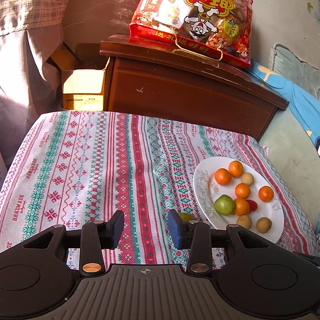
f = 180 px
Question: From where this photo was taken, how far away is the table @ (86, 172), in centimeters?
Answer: Estimated at 26.5 centimetres.

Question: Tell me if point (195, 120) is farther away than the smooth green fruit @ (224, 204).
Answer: yes

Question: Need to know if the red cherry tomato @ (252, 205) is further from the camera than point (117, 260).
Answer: yes

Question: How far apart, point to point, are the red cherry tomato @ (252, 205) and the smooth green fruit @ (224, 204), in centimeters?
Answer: About 7.2 centimetres, straight-line.

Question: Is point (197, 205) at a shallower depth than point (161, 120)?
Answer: yes

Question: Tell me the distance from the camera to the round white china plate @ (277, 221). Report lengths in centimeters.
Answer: It's about 28.1 centimetres away.

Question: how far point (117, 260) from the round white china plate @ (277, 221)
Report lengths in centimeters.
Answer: I'd say 28.8 centimetres.

